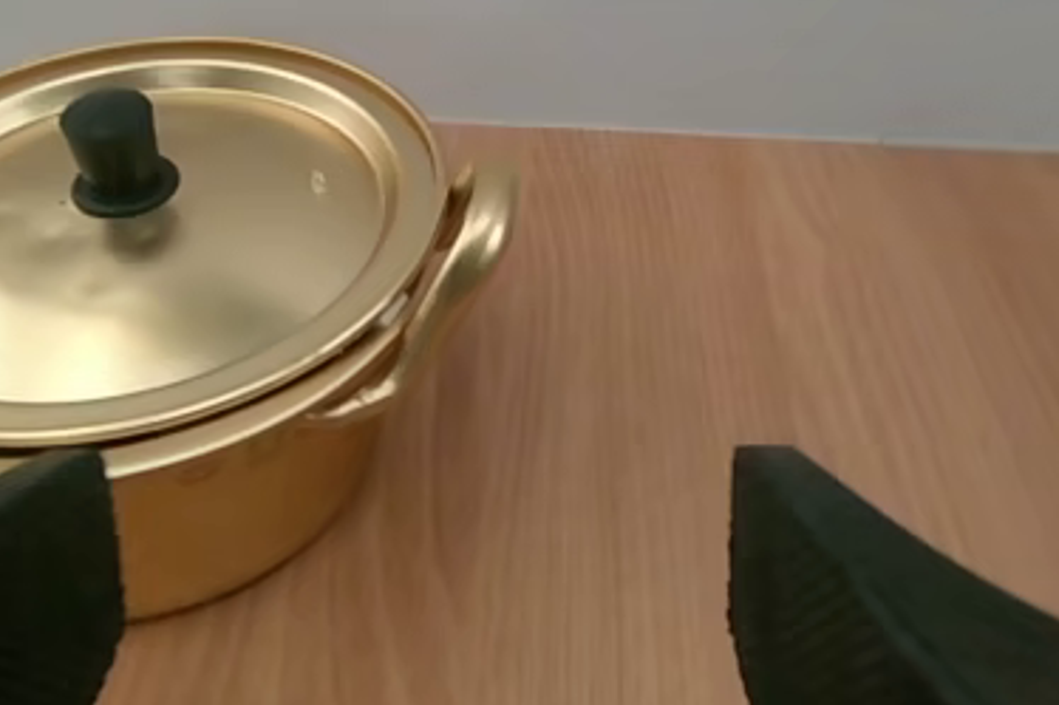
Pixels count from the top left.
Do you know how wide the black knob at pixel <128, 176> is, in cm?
~2.0 cm
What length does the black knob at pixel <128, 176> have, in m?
~0.032 m
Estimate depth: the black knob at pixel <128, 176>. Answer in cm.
~27.3 cm
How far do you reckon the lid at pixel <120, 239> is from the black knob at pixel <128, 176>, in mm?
~16 mm
